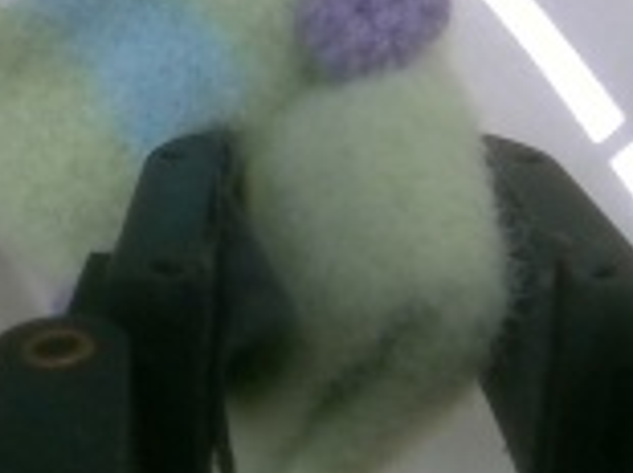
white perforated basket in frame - NO.
the purple knob distance from lens - 0.094 m.
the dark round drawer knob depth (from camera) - Not in this picture.
